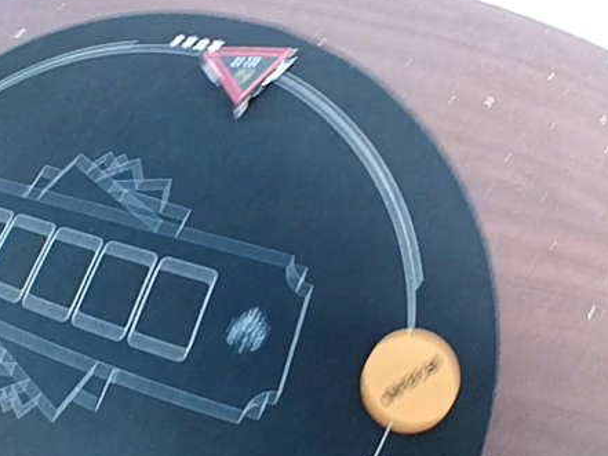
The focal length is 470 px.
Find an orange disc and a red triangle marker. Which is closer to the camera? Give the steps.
Orange disc: at (410, 379), depth ≈ 22.5 cm
Red triangle marker: at (241, 70), depth ≈ 29.8 cm
Comparison: 22.5 < 29.8
Closer to the camera: orange disc
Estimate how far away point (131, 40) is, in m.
0.324
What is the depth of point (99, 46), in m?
0.322
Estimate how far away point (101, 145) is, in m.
0.277
